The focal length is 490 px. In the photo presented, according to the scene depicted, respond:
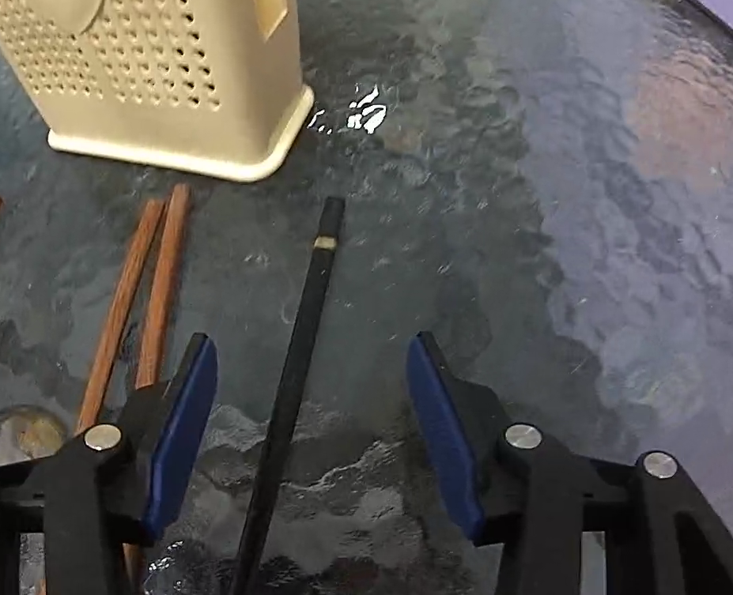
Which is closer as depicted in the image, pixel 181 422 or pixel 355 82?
pixel 181 422

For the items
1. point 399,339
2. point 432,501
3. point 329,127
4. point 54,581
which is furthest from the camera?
point 329,127

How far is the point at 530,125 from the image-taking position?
0.674 feet

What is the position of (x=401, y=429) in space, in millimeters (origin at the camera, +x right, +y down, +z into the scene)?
(11, 40, 142)

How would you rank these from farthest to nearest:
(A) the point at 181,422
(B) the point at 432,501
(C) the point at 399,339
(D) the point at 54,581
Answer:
(C) the point at 399,339
(B) the point at 432,501
(A) the point at 181,422
(D) the point at 54,581

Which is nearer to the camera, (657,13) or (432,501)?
(432,501)

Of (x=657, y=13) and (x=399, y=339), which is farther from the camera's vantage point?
(x=657, y=13)

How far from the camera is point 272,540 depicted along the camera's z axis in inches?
4.93

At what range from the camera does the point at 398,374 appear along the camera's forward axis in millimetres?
151

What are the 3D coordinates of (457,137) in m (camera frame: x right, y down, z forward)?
(0.041, -0.068, 0.202)

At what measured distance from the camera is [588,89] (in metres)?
0.22

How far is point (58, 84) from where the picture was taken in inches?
6.52

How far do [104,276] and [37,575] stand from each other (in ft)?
0.38

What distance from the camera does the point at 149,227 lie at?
17.1 centimetres

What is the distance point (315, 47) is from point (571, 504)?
0.817 feet

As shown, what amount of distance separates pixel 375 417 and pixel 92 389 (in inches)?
3.59

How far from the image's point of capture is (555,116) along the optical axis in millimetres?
209

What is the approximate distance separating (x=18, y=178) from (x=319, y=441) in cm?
19.9

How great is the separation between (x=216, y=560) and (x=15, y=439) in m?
0.08

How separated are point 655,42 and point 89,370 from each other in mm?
361

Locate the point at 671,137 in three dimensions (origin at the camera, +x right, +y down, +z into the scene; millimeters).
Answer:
(159, -73, 203)

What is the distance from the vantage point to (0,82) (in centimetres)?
24.8

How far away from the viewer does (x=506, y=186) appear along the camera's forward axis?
7.37 inches
